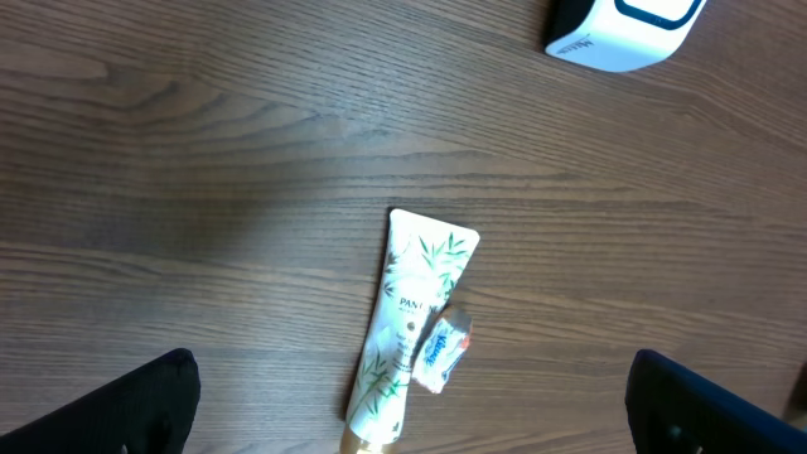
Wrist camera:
Getting the tube to the scanner means moving it which way on screen, right or left? Right.
Does the tube need to move down or up in the image so that it reaches the scanner? Up.
Compared with the packet, which side is the scanner on in the image, left or right? Right.
